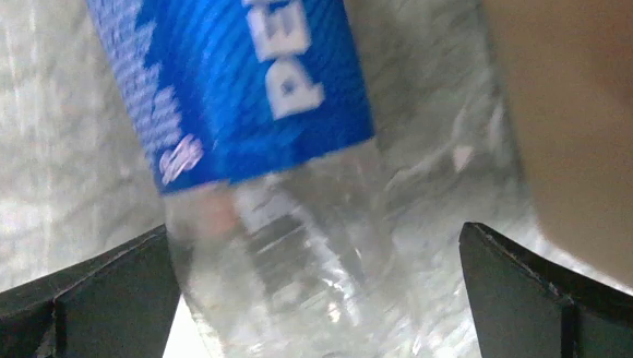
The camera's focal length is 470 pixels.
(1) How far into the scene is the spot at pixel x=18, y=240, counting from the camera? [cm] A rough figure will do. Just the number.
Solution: 15
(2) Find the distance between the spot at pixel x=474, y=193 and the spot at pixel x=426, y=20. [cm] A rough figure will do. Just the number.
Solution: 7
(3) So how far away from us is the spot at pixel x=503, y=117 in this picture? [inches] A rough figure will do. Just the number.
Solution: 7
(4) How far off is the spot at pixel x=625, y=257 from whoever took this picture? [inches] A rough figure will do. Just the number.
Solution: 5
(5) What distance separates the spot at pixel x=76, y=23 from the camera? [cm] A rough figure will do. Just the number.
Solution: 14
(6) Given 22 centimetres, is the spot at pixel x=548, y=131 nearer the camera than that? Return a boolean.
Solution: True
